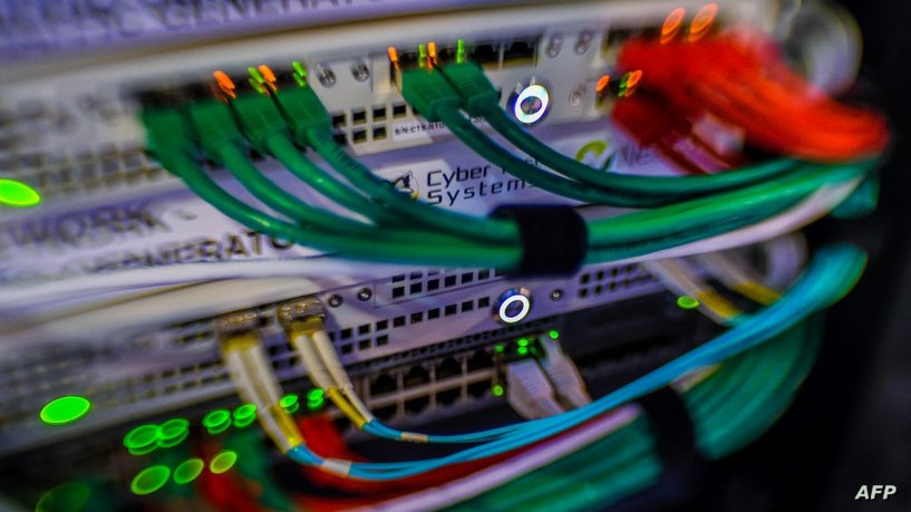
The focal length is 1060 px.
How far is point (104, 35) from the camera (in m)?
0.367
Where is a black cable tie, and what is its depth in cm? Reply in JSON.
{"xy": [549, 239], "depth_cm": 39.4}
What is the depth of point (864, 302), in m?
0.463
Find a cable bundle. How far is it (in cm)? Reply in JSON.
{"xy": [747, 96], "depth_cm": 43.4}
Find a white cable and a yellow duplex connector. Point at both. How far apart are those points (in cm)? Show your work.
White cable: pixel (763, 228), depth ≈ 45.1 cm
Yellow duplex connector: pixel (255, 377), depth ≈ 44.2 cm
Offset across the image ≈ 22.4 cm
Depth offset = 45.1 − 44.2 = 0.9 cm
Total distance = √(offset across the image² + depth offset²) = √(22.4² + 0.9²) = 22.4 cm
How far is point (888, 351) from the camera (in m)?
0.456
